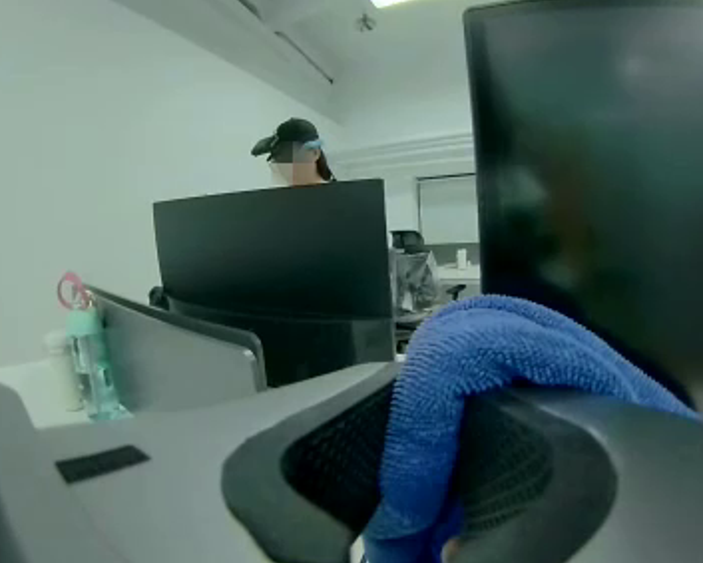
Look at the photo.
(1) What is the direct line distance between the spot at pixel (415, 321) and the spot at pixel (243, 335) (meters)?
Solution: 2.20
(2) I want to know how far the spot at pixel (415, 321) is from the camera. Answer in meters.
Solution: 2.50
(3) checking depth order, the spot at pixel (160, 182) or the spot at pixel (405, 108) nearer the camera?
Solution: spot at pixel (160, 182)
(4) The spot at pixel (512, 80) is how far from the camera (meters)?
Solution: 0.07
